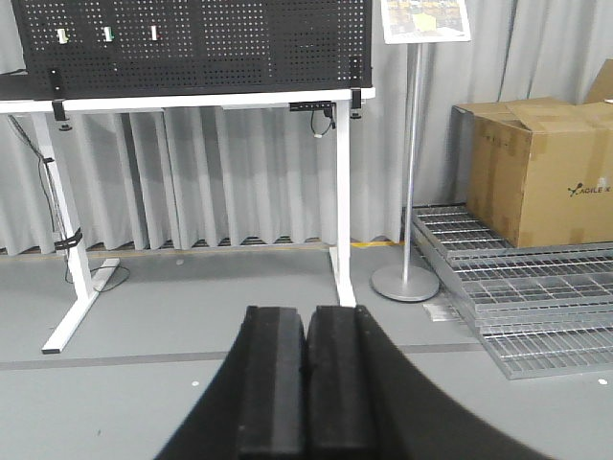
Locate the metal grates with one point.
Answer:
(536, 297)

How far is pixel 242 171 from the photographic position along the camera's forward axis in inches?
87.99

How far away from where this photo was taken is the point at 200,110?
2095 mm

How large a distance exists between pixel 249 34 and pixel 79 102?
530 millimetres

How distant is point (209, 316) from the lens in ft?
5.965

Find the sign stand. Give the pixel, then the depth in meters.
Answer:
[404, 282], 1.965 meters

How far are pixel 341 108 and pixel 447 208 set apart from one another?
0.897 m

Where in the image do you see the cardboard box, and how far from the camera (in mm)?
(542, 177), 1724 mm

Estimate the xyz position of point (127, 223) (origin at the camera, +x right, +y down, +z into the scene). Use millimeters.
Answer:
(-869, 44, 2337)

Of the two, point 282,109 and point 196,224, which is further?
point 196,224

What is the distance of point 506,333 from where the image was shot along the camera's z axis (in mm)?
1630

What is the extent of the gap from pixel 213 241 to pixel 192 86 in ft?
3.483

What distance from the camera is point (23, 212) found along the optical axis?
230.1 centimetres

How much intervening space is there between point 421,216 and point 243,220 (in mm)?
854

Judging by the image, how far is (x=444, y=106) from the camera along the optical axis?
2.286 m

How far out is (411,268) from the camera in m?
2.074

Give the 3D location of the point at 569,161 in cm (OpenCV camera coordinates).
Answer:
(94.2, -19.1, 171.0)

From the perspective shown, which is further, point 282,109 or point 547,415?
point 282,109

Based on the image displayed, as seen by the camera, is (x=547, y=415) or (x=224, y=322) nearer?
(x=547, y=415)

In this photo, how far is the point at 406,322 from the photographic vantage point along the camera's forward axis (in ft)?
5.751
